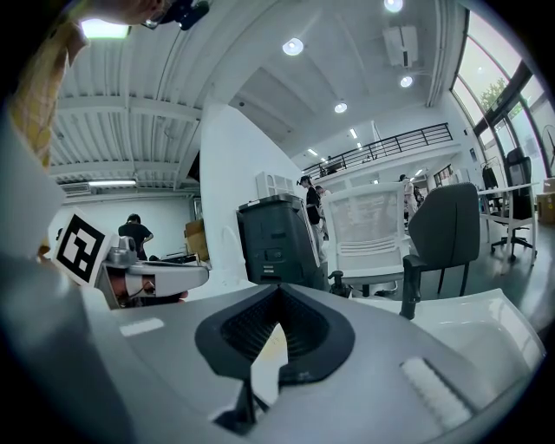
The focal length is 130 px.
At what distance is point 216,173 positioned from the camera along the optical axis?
3.698 ft

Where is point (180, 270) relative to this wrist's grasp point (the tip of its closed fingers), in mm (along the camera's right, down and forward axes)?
(-108, 8, 21)

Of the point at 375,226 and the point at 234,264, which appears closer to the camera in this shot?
the point at 375,226

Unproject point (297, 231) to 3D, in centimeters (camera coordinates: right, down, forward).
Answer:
(15.8, 10.1, 105.0)

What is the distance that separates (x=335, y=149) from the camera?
5237 mm

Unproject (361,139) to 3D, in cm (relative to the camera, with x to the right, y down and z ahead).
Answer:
(349.6, -340.0, 446.1)

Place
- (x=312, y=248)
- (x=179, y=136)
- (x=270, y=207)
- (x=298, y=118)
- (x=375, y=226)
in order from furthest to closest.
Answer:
(x=298, y=118) → (x=179, y=136) → (x=312, y=248) → (x=270, y=207) → (x=375, y=226)

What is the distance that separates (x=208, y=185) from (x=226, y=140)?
23.01 inches

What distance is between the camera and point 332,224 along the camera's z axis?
703mm

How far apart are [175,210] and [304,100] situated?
597.1 cm

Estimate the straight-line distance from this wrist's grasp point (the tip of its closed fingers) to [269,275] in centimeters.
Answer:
104.2

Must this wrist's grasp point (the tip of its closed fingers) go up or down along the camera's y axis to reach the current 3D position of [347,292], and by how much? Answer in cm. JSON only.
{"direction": "down", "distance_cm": 17.3}

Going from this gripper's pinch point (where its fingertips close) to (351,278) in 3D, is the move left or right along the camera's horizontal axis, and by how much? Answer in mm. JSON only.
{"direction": "right", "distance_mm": 411}

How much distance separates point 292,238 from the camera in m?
1.011

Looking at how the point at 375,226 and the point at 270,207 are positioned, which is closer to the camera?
the point at 375,226

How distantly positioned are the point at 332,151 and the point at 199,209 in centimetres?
580.5

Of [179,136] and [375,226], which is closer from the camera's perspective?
[375,226]

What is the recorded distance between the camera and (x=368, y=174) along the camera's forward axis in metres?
4.223

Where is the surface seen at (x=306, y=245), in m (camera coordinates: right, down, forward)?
(0.246, 0.230, 1.115)

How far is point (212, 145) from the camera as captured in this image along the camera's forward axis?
3.670 feet

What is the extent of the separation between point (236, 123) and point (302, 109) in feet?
11.928

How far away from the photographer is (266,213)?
1.084 meters

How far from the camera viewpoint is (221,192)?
44.74 inches

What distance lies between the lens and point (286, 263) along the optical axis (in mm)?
997

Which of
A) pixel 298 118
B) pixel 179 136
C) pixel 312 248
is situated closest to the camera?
pixel 312 248

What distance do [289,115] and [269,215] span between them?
5667 mm

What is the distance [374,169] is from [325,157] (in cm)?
234.8
